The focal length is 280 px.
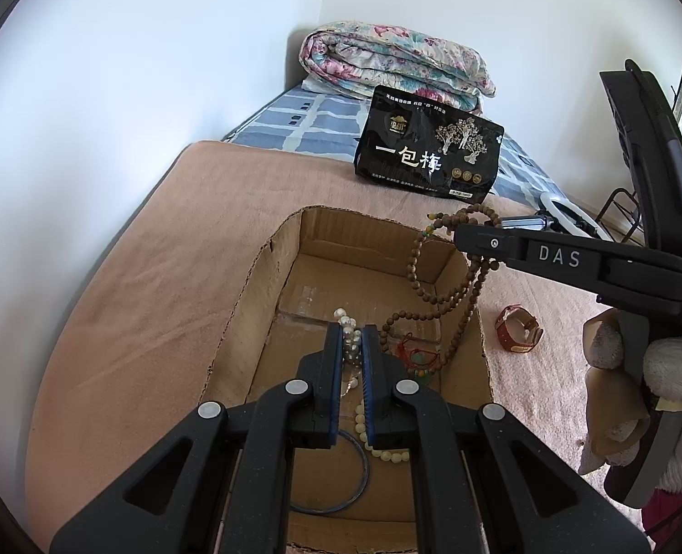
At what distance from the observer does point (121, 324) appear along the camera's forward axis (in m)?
0.204

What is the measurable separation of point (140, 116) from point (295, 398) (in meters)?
0.399

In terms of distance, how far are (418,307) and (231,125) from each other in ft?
1.896

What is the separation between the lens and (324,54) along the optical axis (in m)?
0.766

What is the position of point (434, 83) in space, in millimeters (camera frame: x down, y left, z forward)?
(-716, -347, 824)

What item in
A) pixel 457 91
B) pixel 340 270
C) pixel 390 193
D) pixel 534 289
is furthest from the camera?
pixel 457 91

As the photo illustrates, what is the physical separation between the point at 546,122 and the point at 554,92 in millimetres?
215

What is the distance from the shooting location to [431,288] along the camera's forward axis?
295 mm

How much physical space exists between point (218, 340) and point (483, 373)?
0.693 ft

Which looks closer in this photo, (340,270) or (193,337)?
(193,337)

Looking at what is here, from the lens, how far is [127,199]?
0.944 ft

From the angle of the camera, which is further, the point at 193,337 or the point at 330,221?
the point at 330,221

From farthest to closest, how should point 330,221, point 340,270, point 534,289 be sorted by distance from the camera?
point 534,289, point 340,270, point 330,221

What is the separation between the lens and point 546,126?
119.9cm

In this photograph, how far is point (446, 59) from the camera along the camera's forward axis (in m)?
0.711

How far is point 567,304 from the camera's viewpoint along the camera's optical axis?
32.4cm

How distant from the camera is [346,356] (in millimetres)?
119

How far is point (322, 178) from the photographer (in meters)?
0.414

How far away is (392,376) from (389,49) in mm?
1039

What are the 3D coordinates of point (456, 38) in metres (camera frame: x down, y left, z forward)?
(-1.201, -0.582, 0.950)

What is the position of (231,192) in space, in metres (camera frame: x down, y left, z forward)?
(-0.116, 0.154, 0.358)

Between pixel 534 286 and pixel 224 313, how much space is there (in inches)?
15.68

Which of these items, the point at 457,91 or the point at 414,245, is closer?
the point at 414,245
